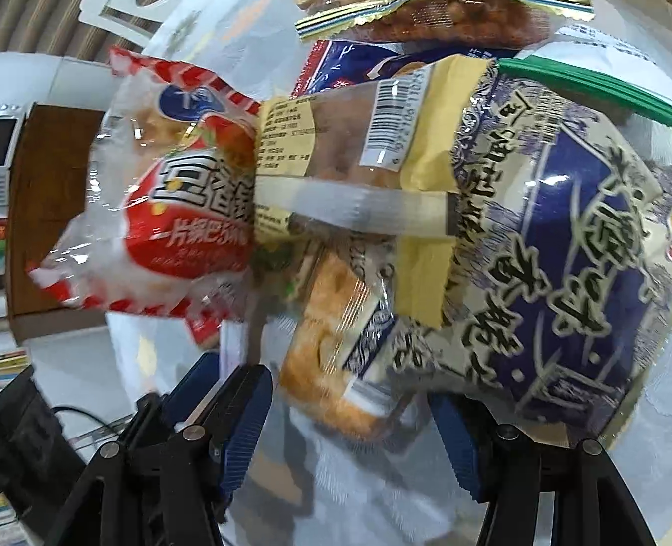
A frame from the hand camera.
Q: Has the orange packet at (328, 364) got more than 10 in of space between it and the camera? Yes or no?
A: no
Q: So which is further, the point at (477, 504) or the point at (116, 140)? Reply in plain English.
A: The point at (477, 504).
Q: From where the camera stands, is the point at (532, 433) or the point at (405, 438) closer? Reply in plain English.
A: The nearer one is the point at (532, 433).
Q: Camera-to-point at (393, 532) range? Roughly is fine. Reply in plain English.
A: I'd estimate 5 in.
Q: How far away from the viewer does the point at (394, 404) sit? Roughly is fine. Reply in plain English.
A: Roughly 4 in from the viewpoint.
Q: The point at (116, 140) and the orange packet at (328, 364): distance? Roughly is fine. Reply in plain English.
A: I get 4 in.
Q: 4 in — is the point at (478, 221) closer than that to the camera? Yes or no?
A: yes
